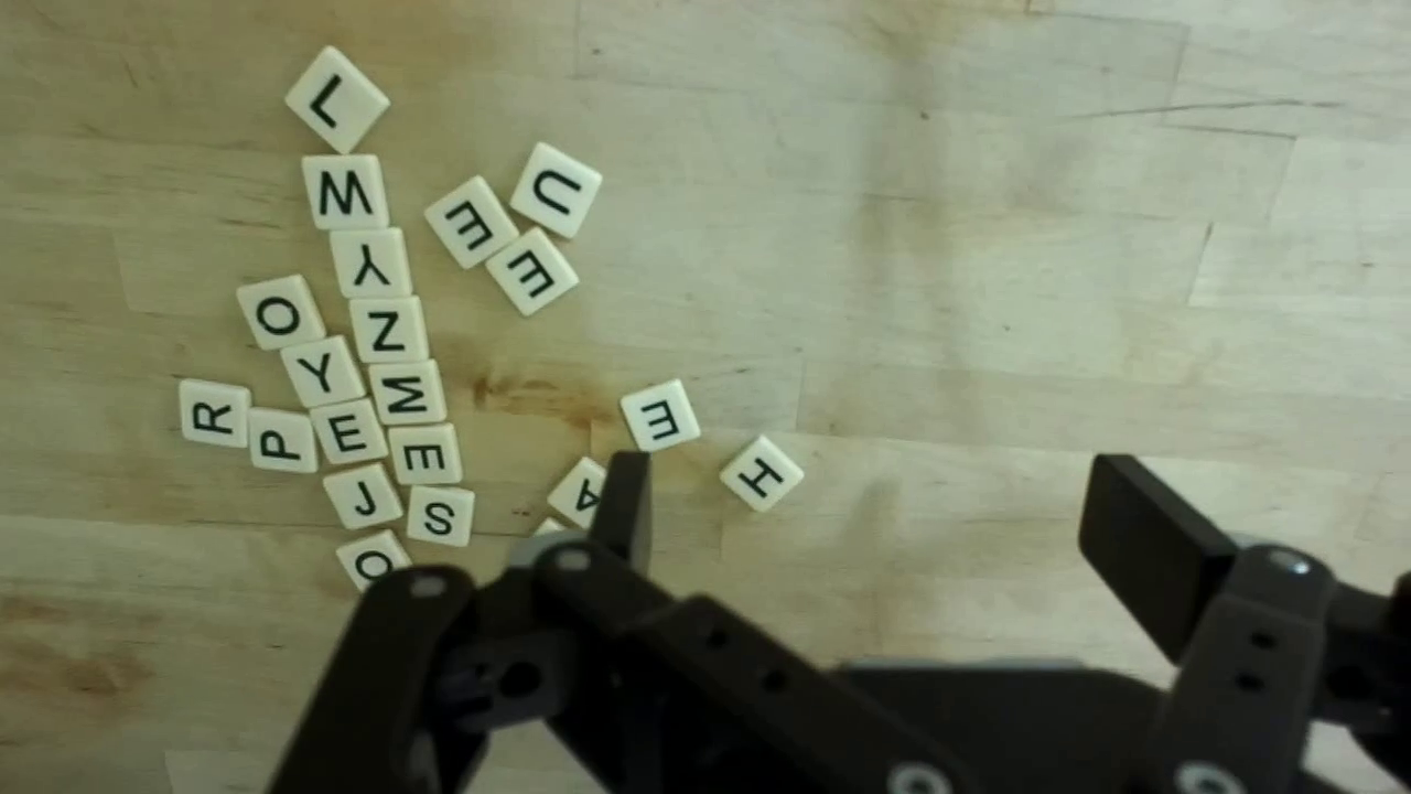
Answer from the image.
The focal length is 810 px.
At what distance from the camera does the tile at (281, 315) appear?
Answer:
Roughly 0.223m.
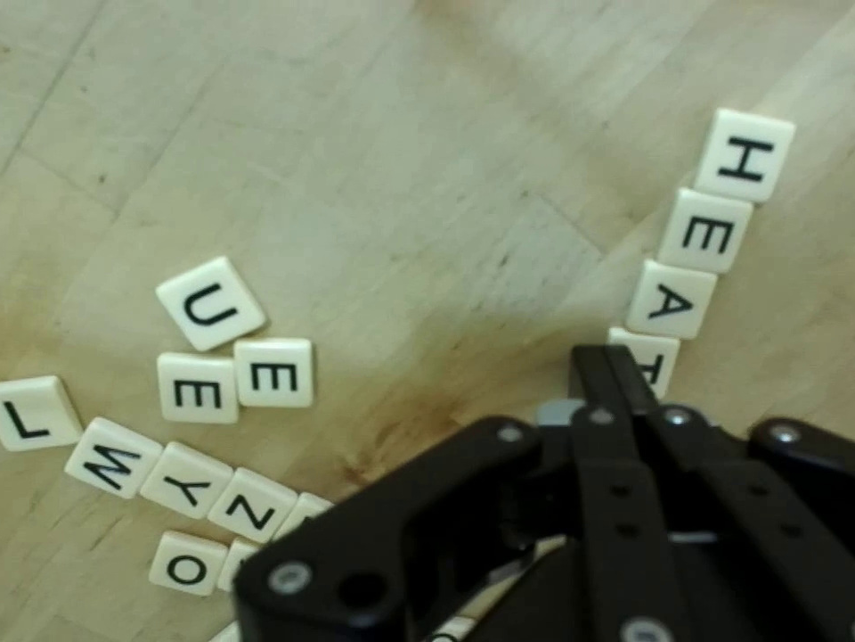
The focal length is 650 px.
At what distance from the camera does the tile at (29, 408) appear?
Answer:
Roughly 0.164m.
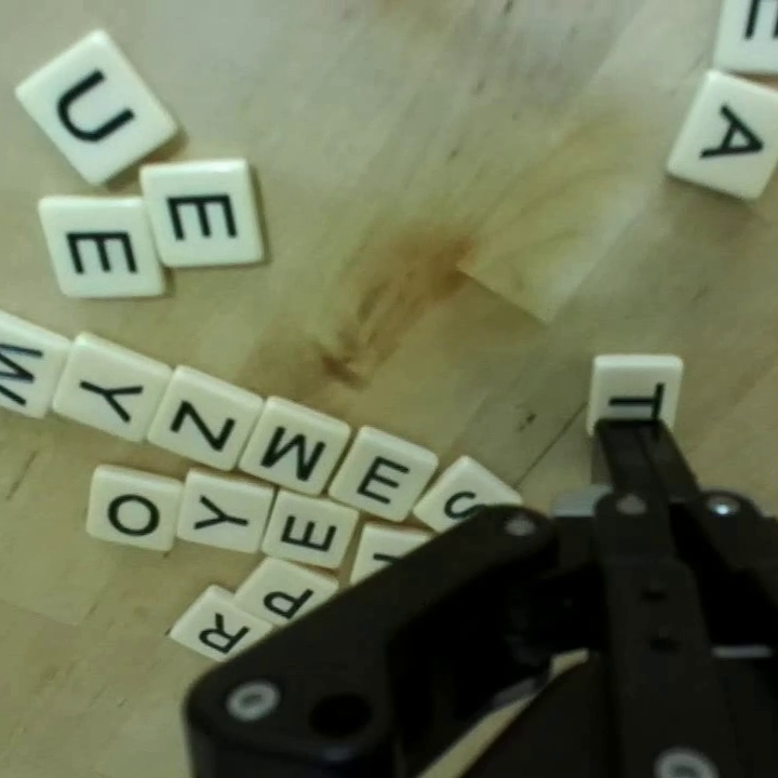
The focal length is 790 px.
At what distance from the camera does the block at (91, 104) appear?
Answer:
Roughly 0.132m.
